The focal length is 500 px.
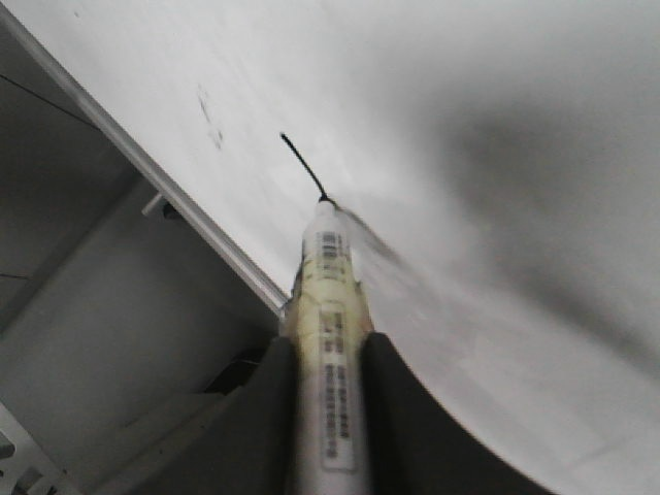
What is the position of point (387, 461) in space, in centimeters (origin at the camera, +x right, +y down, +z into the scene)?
(0.9, 3.6, 8.2)

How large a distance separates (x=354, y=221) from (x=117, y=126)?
208 millimetres

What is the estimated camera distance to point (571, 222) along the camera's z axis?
0.10 m

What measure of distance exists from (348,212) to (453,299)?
0.04 m

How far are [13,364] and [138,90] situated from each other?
1401mm

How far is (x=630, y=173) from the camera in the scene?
0.291 ft

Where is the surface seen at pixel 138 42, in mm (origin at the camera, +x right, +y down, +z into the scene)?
(-82, -82, 214)

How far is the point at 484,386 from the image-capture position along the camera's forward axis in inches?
6.60

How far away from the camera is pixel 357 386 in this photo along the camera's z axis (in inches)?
3.88

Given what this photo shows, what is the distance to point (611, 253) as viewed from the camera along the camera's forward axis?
101 millimetres

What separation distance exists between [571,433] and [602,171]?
9.0 centimetres

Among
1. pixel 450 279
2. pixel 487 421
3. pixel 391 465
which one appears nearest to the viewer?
pixel 391 465

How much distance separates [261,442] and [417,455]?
0.02 m

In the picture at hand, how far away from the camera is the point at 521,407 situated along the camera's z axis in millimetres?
158

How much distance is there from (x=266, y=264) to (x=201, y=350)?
41.14 inches

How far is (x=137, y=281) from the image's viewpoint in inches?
51.32

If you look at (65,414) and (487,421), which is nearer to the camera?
(487,421)

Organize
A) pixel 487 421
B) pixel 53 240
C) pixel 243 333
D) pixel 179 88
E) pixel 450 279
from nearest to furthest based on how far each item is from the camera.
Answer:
pixel 450 279
pixel 487 421
pixel 179 88
pixel 243 333
pixel 53 240

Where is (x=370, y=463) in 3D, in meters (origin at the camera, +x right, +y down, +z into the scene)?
(0.006, 0.038, 0.086)

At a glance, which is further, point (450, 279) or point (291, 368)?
point (450, 279)

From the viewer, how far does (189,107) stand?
0.704ft

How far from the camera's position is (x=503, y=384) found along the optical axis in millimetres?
158

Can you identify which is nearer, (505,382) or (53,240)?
(505,382)
